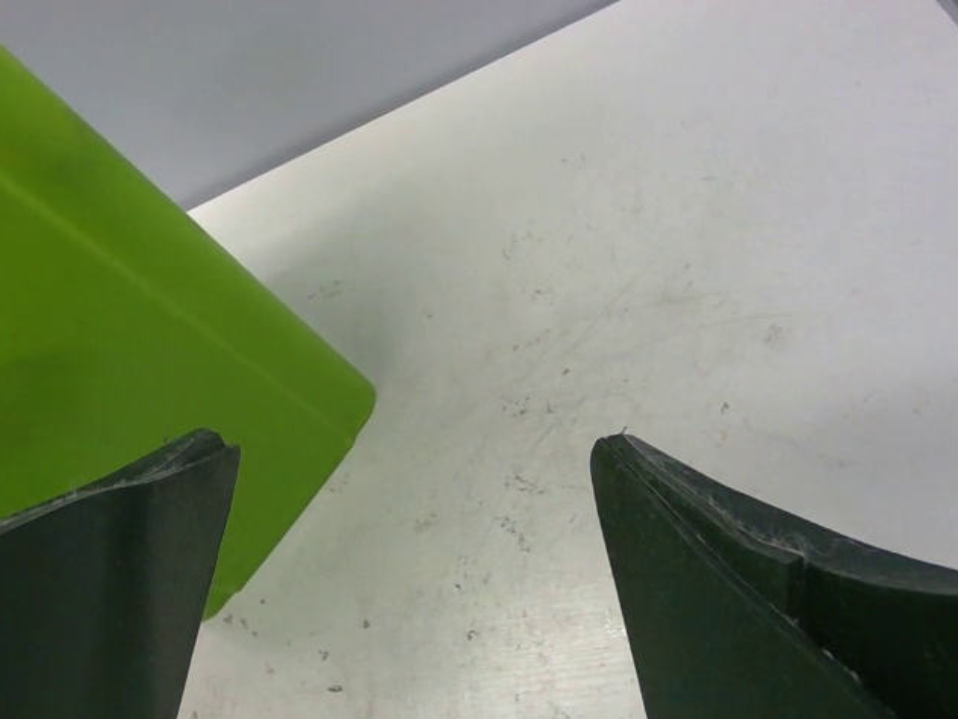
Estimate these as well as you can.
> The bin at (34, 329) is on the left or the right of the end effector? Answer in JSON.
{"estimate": "left"}
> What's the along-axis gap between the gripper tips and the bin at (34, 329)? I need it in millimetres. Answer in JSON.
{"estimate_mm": 126}
